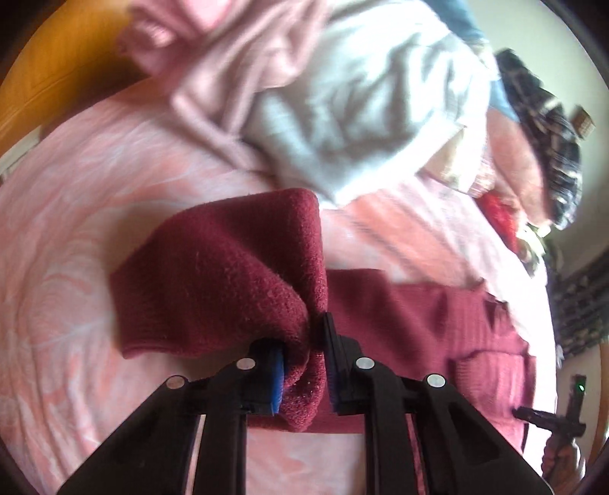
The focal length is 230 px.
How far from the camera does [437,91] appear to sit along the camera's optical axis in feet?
0.681

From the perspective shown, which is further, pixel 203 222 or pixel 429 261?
pixel 429 261

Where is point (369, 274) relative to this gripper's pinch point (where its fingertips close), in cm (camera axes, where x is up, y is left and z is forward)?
(1.9, -6.6, 9.8)

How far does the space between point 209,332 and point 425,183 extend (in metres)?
0.511

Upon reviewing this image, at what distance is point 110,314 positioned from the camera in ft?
0.462

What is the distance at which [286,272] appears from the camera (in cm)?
11.6

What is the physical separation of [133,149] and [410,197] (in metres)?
0.451

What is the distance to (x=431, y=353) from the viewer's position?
8.60 inches

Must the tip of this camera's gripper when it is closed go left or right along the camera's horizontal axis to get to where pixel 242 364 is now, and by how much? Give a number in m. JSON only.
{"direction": "left", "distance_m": 0.021}

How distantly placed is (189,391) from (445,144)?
39.9 cm

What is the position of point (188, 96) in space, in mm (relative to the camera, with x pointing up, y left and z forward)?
(193, 138, 205)

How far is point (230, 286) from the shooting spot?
0.338 feet

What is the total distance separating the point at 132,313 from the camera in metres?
0.132

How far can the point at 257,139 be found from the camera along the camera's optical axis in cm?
25.4

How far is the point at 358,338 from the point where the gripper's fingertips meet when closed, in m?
0.099

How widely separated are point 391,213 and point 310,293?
0.894 ft

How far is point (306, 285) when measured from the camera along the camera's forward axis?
0.373 feet

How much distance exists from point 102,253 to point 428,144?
1.203 ft

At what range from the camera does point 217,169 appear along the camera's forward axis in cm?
25.8

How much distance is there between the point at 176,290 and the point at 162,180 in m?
0.175

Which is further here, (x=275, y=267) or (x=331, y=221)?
(x=331, y=221)

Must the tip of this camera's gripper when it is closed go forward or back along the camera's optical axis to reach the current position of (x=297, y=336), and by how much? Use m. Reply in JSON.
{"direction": "back", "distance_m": 0.035}

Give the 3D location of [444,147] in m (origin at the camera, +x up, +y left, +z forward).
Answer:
(0.170, -0.216, 0.282)

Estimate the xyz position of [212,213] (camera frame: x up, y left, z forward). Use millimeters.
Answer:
(27, 56, 134)

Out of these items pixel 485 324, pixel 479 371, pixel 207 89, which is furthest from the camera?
pixel 485 324

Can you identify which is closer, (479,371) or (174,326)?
(174,326)

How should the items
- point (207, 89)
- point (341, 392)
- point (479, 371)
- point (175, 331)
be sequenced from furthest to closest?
point (479, 371)
point (207, 89)
point (175, 331)
point (341, 392)
